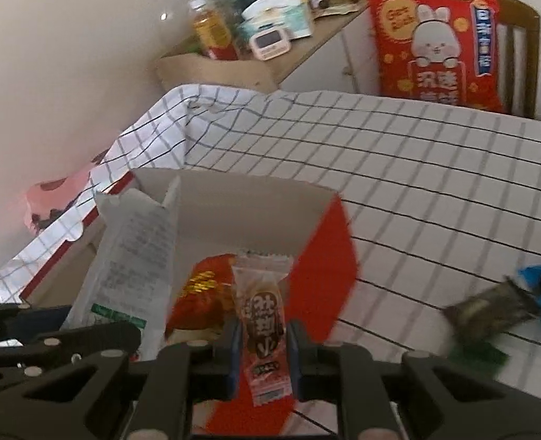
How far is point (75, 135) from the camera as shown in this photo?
0.751 m

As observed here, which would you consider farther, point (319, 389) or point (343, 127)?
point (343, 127)

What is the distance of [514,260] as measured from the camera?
321 millimetres

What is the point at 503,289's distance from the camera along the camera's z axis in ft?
0.916

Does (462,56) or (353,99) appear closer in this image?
(353,99)

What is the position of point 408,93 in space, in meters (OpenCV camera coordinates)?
(0.375, -0.346, 0.982)

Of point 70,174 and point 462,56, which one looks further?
point 462,56

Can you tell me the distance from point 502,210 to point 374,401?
14.88 inches

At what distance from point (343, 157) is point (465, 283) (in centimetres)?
24.8

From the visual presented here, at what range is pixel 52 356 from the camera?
0.131m

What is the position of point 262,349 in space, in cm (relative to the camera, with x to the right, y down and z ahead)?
(-0.3, 4.7, 13.6)

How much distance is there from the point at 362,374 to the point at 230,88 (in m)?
0.726

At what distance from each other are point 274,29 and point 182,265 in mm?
560

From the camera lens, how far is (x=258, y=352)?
135 millimetres

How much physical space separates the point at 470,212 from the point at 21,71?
79.9 centimetres

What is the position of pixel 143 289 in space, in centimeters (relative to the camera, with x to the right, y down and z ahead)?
(-6.7, 3.6, 19.9)

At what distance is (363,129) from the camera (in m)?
0.542

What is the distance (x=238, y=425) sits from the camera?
23.1 centimetres

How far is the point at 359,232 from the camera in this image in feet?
1.356

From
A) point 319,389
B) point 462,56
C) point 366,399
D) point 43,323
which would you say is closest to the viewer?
point 366,399

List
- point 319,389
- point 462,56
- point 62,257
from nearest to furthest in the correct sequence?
point 319,389, point 62,257, point 462,56

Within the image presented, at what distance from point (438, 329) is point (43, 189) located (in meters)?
0.729

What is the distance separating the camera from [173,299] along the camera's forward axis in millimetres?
422
